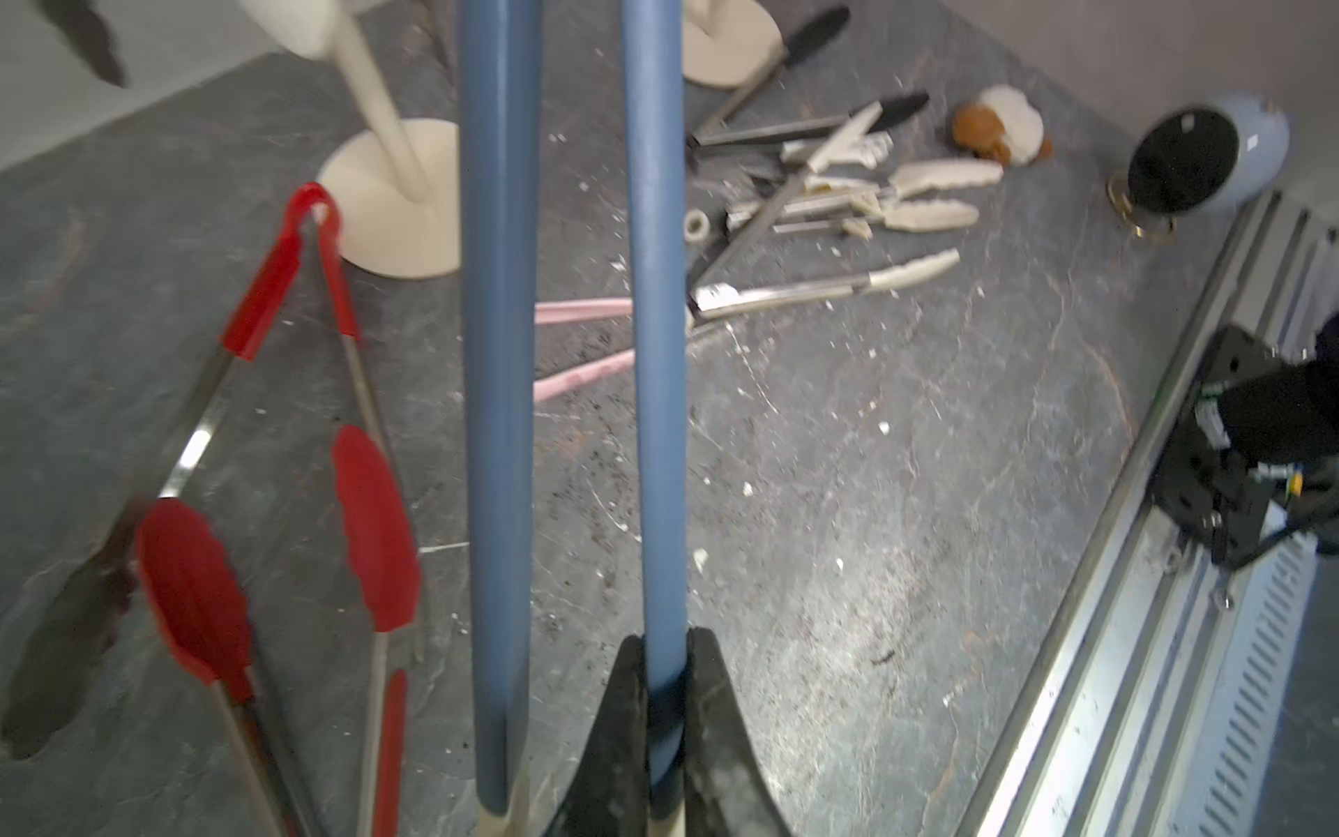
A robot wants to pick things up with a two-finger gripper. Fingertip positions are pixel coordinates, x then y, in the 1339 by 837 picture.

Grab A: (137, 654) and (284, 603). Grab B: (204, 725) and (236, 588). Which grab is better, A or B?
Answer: A

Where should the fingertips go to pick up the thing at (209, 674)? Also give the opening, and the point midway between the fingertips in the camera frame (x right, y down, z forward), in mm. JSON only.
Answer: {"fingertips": [[149, 643], [266, 594]], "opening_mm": 52, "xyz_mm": [-236, 105, 240]}

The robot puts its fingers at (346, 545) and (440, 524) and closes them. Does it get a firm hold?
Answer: Yes

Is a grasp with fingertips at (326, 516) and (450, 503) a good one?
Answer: Yes

